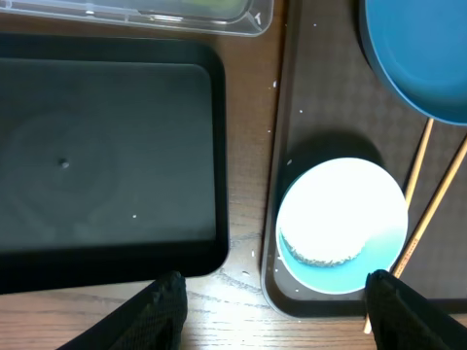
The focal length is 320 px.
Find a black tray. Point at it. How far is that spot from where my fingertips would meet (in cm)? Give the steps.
Where the fingertips would meet: pixel (270, 287), depth ≈ 9.5 cm
Black tray: pixel (92, 112), depth ≈ 26.2 cm
Forward = object depth - fingertip depth = 26.2 - 9.5 = 16.7 cm
Right of the fingertips ≈ -15.0 cm
Down from the fingertips ≈ -8.7 cm
Distance = √(forward² + right² + down²) = √(16.7² + (-15.0)² + (-8.7)²) = 24.1 cm
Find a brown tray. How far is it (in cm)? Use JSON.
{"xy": [343, 118], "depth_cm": 30.5}
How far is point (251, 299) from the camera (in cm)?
31.5
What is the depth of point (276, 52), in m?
0.285
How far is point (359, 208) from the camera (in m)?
0.307
